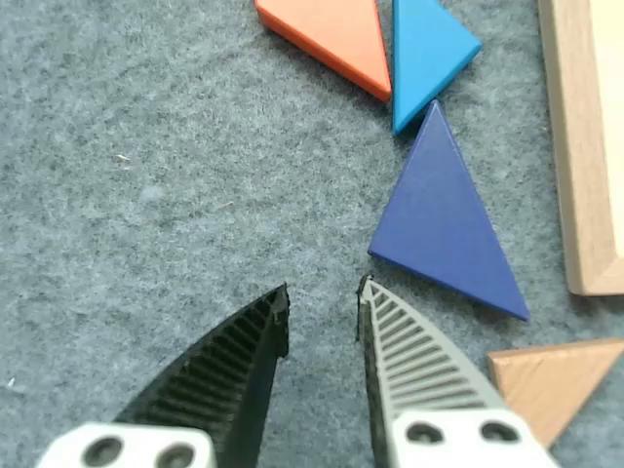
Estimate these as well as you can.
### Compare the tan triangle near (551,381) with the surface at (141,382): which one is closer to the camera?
The tan triangle near (551,381).

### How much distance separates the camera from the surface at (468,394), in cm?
7.9 cm.

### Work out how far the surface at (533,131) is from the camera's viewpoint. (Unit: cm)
13.0 cm.

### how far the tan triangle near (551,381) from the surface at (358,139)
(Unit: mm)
86 mm.

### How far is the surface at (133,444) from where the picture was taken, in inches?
2.8 in.

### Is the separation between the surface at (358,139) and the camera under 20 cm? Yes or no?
Yes.

